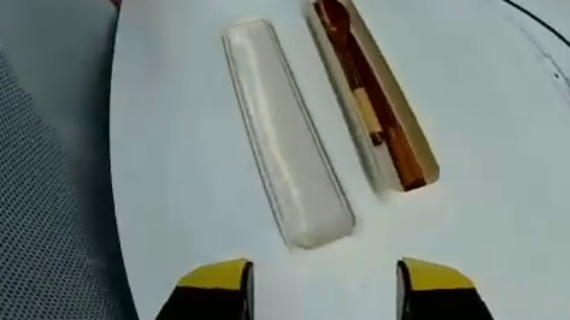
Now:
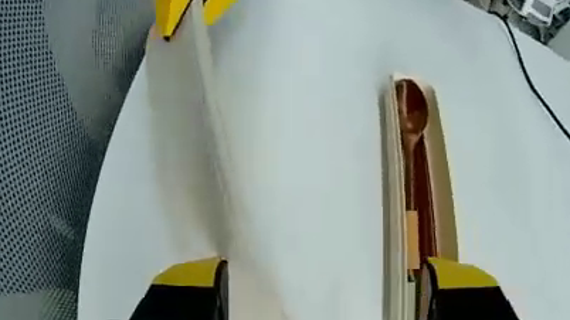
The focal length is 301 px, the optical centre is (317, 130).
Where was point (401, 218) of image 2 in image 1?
[349, 95]
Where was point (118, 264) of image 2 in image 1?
[141, 217]
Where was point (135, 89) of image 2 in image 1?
[111, 89]
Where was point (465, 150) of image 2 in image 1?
[396, 34]
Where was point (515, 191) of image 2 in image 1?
[459, 55]
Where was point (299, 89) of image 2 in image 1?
[237, 36]
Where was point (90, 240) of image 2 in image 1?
[114, 210]
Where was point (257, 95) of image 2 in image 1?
[205, 53]
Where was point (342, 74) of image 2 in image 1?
[268, 13]
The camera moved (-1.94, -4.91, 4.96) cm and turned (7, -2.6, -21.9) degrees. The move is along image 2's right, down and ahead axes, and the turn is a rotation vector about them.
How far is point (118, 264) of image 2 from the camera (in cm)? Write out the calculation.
Same point in image 1: (141, 217)
Lens distortion: too large to triangulate
Depth ≈ 14.7 cm
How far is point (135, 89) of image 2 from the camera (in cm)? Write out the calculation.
Same point in image 1: (111, 89)
Lens distortion: too large to triangulate
Depth ≈ 21.7 cm
